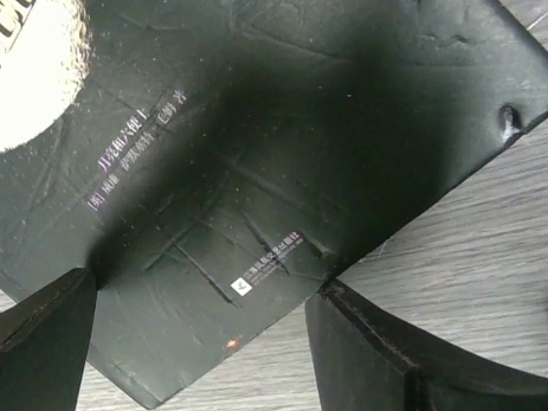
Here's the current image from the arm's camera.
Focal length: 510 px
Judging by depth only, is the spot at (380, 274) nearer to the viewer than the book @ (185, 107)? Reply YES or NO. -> NO.
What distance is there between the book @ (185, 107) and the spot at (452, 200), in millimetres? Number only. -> 70
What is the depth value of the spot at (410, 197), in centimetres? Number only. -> 11.9
